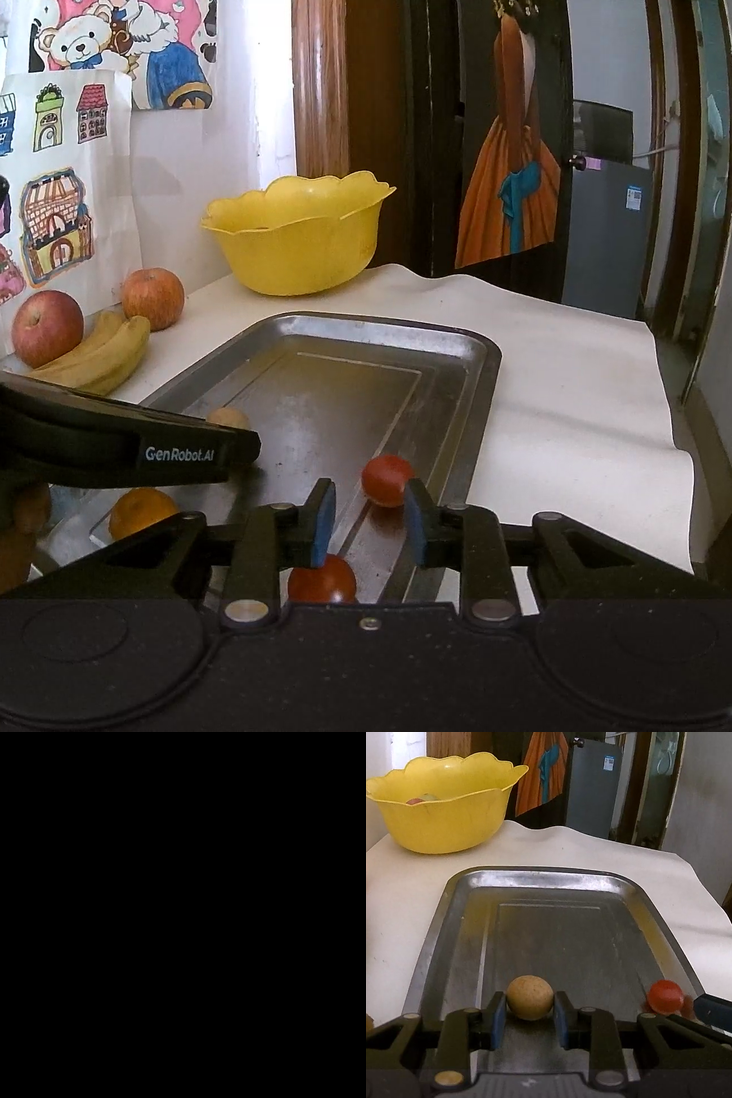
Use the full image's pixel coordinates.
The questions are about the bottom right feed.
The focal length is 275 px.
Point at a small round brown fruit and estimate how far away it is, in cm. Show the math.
Position in the image: (530, 996)
Opposite edges: (527, 1020), (531, 975)
Size in the image = sqrt((531 - 527)**2 + (1020 - 975)**2) = 45 px
True size ~ 2.5 cm
Depth = focal length * true size / size in the image = 275 * 2.5 / 45 = 15.3 cm
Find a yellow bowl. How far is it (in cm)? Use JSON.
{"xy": [441, 812], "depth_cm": 26.1}
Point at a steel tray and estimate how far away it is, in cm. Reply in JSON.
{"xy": [564, 886], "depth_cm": 28.8}
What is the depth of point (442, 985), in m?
0.176
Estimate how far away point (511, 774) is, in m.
0.338
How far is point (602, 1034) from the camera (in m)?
0.081
